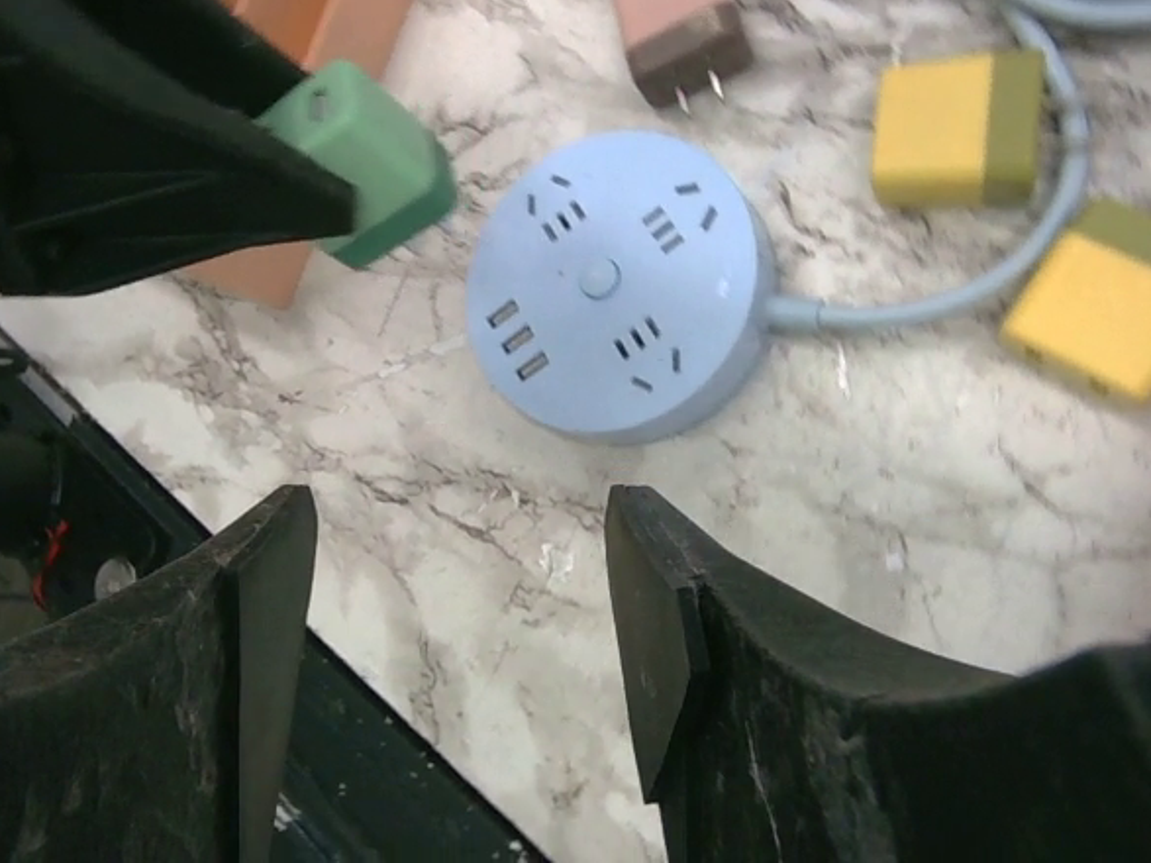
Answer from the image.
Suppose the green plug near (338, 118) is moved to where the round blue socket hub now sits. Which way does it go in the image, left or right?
Right.
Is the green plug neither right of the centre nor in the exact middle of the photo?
Yes.
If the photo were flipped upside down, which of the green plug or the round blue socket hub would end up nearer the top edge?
The round blue socket hub.
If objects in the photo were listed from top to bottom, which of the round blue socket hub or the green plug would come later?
The round blue socket hub.
